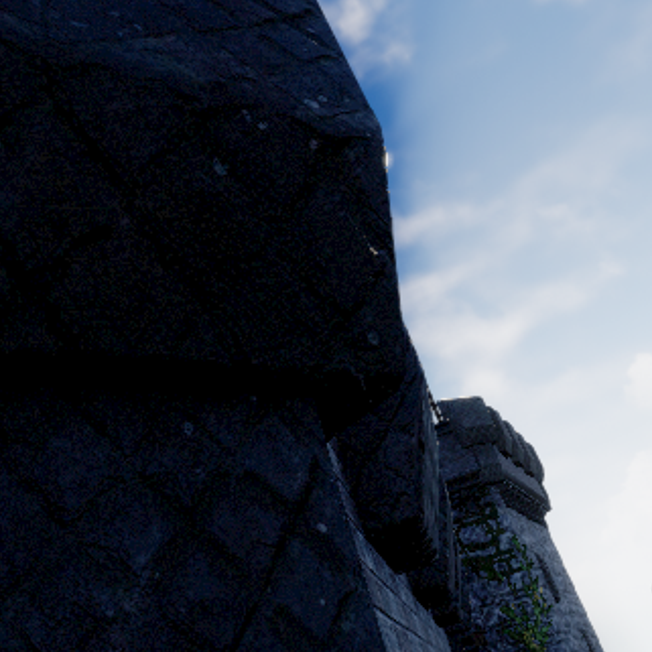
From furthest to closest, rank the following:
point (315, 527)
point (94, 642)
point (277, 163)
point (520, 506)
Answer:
point (520, 506) > point (277, 163) > point (315, 527) > point (94, 642)

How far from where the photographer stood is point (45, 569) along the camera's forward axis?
1.11m

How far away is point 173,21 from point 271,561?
1278 millimetres

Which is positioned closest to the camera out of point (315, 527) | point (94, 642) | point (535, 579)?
point (94, 642)

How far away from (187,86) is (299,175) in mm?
360

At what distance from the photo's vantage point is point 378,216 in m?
1.76

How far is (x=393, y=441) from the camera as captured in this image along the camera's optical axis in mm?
3372

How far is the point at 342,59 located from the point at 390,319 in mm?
847

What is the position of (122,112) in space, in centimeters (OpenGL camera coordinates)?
(-45, 48, -134)

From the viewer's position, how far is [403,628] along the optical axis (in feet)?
11.9

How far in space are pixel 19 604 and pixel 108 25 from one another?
3.89 ft

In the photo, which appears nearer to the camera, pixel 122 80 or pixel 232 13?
pixel 122 80

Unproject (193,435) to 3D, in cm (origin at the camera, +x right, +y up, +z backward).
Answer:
(-28, -21, -139)

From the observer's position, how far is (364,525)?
3.25 metres

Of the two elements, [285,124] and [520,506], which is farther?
[520,506]

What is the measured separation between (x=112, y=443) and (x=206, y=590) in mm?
306

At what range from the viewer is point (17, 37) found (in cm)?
121

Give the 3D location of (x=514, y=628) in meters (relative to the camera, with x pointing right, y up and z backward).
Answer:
(6.23, -10.01, -26.39)

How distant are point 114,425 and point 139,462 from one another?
8 cm

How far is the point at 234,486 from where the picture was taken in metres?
1.39

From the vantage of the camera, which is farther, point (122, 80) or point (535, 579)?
point (535, 579)

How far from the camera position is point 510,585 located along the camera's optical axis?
26.8m

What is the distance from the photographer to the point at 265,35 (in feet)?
5.81
